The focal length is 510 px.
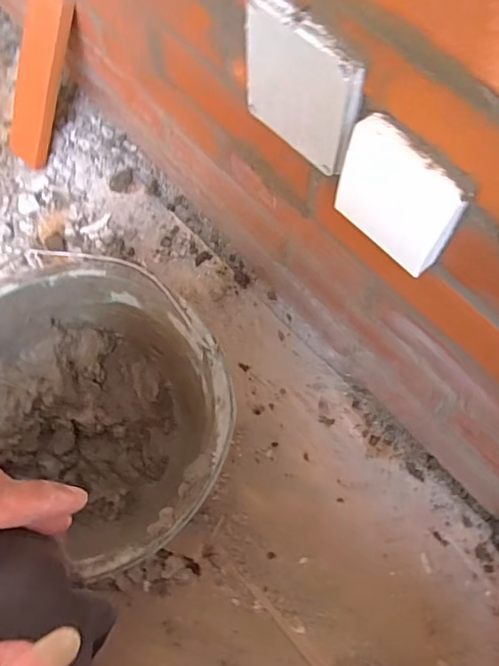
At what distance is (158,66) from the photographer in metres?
0.552

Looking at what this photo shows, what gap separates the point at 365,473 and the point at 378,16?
1.518ft

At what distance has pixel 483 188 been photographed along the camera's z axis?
0.304 m

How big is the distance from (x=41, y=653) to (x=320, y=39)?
0.355 m

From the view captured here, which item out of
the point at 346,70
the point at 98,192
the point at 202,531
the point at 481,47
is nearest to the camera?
the point at 481,47

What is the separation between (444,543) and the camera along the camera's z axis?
0.563m

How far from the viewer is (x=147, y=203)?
0.748 meters

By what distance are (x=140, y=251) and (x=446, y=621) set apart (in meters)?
0.576

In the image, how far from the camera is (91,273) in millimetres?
491

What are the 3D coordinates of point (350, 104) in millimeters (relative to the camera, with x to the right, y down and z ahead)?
(69, -155, 348)

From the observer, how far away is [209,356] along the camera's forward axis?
0.465 metres

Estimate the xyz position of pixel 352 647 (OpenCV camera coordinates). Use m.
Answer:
(0.106, 0.323, 0.523)

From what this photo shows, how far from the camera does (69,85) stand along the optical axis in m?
0.850

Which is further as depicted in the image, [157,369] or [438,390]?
[157,369]

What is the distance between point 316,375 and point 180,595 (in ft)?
0.950

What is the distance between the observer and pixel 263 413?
625 mm

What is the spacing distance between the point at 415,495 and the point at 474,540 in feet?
0.252

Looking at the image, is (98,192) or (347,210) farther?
(98,192)

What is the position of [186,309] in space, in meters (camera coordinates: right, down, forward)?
(-0.059, -0.022, 0.481)

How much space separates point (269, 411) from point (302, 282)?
0.162m

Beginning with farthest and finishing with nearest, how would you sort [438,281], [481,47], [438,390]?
[438,390] → [438,281] → [481,47]

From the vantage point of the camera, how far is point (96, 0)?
599 mm

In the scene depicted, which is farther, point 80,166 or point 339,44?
point 80,166
